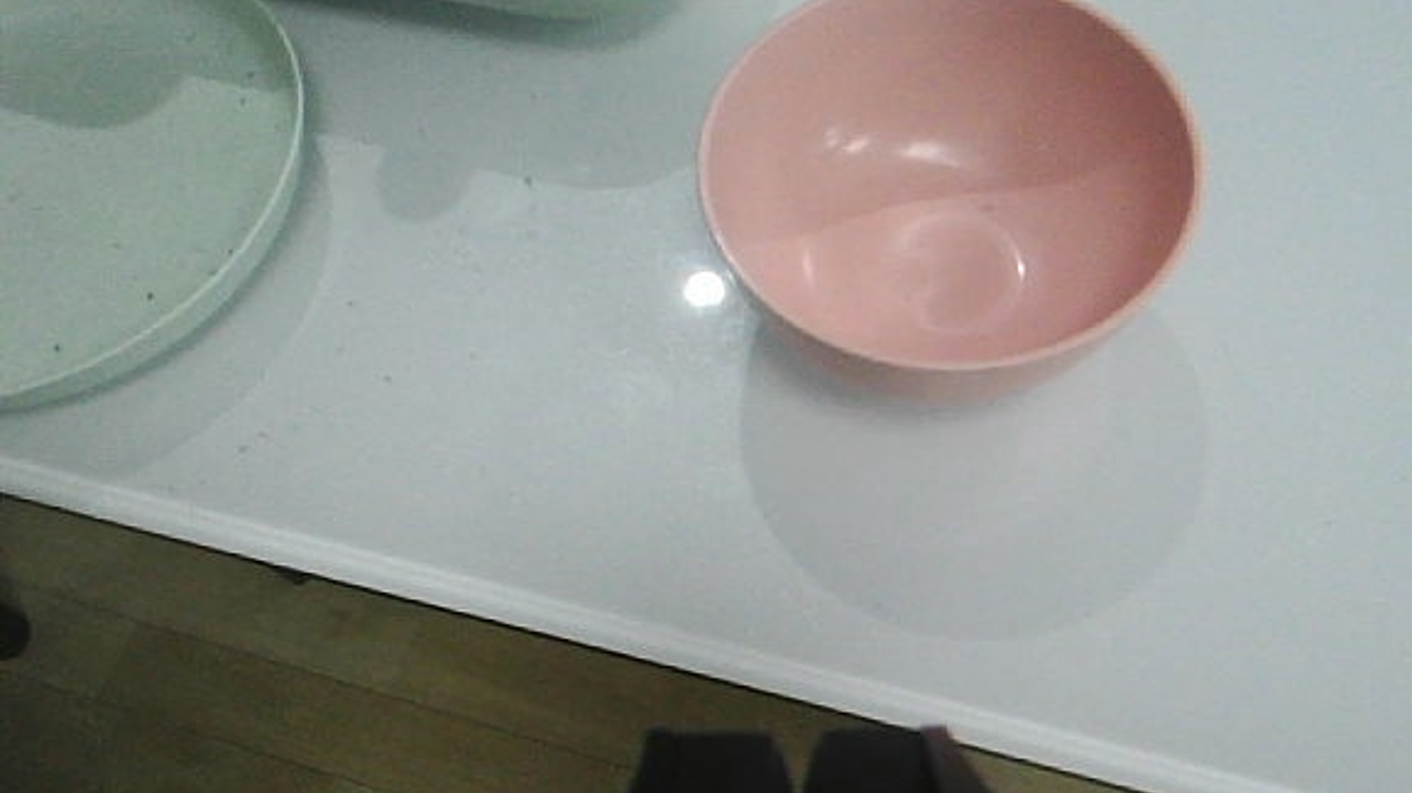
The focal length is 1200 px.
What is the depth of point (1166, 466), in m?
0.350
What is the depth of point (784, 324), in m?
0.309
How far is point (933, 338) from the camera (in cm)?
36.7
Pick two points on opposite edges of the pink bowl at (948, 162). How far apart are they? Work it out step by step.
Physical size ≈ 13.2 cm
Edge pixels: (701, 171), (1197, 171)
Size in pixels = 1197 - 701 = 496 px
